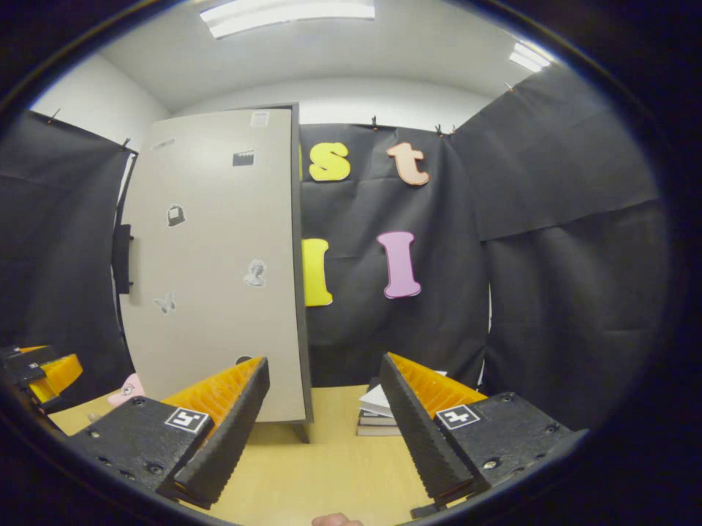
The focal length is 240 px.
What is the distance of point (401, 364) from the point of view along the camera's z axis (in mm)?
126

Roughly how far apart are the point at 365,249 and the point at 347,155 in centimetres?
51.1

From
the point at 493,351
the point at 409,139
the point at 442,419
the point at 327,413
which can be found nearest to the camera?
the point at 442,419

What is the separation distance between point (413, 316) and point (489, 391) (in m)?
0.596

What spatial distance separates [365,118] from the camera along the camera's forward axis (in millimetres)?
1037

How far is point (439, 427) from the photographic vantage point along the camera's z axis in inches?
2.55

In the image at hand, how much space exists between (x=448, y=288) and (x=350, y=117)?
1.079m

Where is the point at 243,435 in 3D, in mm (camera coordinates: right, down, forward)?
(-46, 92, 71)

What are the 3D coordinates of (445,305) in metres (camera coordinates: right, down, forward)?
(0.374, 0.185, 0.851)

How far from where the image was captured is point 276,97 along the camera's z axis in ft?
3.524

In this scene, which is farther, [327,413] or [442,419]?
[327,413]

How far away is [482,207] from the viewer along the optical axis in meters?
0.831

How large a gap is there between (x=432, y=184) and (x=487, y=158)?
11.43 inches

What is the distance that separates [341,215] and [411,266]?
0.365 meters

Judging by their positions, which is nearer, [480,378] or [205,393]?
[205,393]

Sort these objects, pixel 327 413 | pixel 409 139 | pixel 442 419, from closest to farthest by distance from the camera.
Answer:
1. pixel 442 419
2. pixel 327 413
3. pixel 409 139

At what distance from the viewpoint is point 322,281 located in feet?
2.872

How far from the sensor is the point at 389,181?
0.944m

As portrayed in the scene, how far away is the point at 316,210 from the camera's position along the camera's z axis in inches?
36.35

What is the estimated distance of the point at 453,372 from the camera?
0.827 meters

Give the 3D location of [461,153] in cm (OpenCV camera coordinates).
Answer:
(53.3, -57.8, 90.0)

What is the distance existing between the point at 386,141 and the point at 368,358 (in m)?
1.118

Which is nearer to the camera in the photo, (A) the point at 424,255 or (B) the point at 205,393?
(B) the point at 205,393
